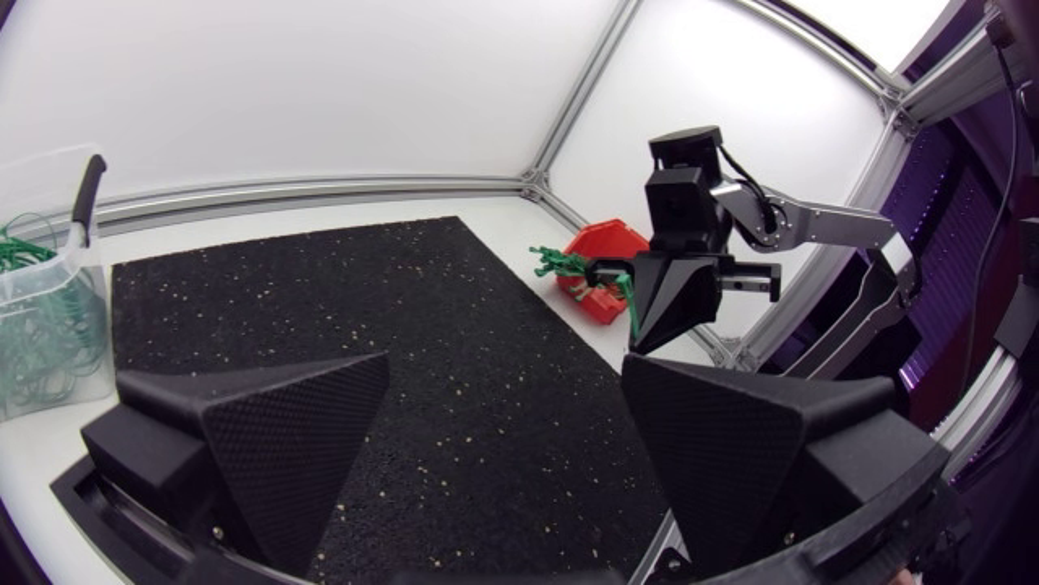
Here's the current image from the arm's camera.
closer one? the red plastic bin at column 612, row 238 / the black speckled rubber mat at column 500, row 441 the black speckled rubber mat
